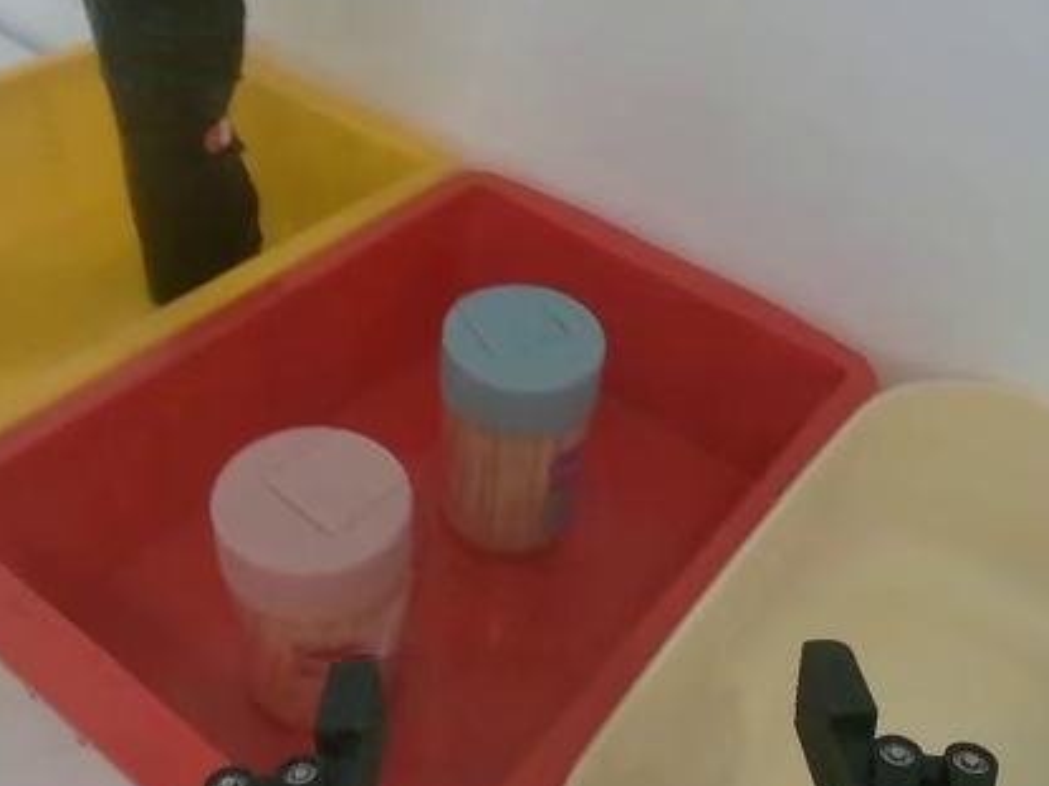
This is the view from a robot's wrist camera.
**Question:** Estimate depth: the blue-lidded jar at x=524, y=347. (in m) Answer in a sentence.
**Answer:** The depth of the blue-lidded jar at x=524, y=347 is 0.298 meters.

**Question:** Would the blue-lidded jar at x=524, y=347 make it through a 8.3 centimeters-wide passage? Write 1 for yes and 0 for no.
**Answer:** 1

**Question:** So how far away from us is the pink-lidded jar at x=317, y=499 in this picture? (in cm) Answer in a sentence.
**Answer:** The pink-lidded jar at x=317, y=499 appears at a camera distance of 24.9 centimeters.

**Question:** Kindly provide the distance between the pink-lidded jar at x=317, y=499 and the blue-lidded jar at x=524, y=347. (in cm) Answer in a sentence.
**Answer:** The distance separating the pink-lidded jar at x=317, y=499 and the blue-lidded jar at x=524, y=347 is roughly 8.3 centimeters.

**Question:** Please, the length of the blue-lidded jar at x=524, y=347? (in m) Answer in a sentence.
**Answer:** At full length, the blue-lidded jar at x=524, y=347 measures close to 0.089 meters.

